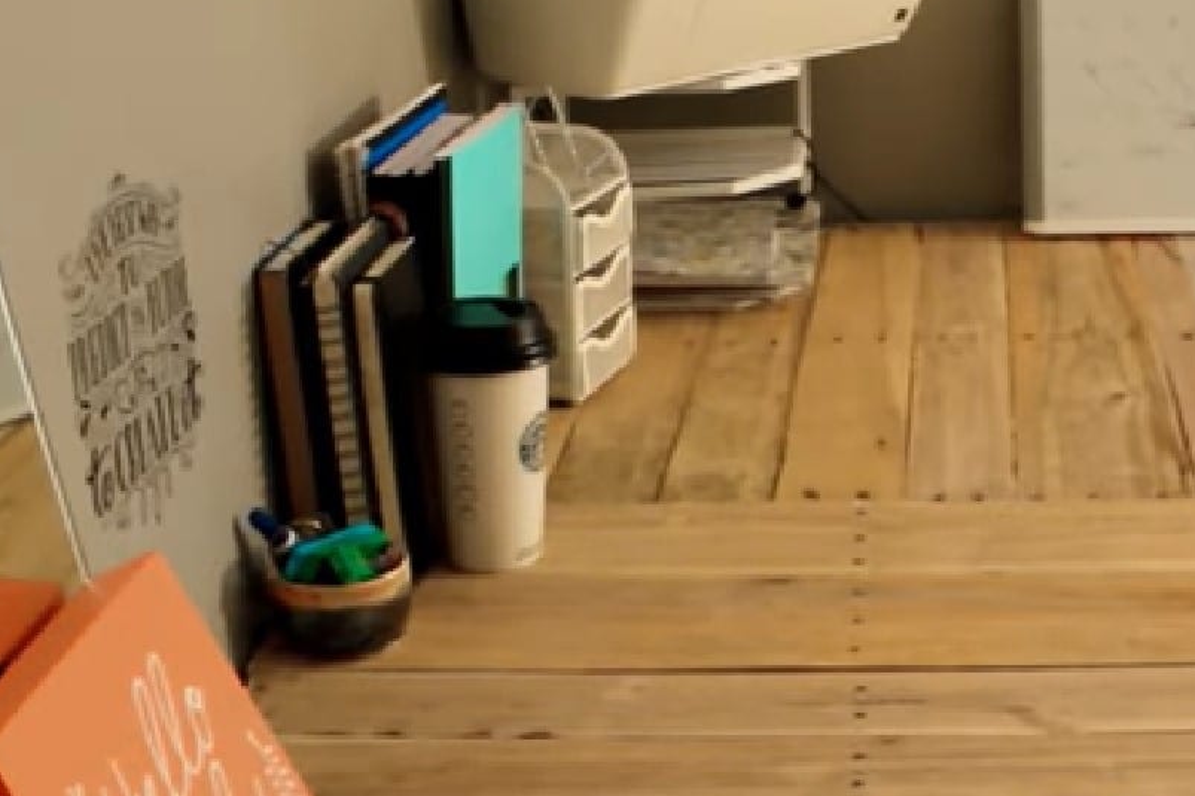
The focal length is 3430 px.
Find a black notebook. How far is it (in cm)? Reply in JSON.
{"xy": [393, 395], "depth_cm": 217.3}
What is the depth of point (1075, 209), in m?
3.02
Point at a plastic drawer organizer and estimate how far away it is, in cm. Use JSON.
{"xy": [579, 252], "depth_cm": 247.3}
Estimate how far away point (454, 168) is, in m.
2.26
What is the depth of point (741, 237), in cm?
282.2
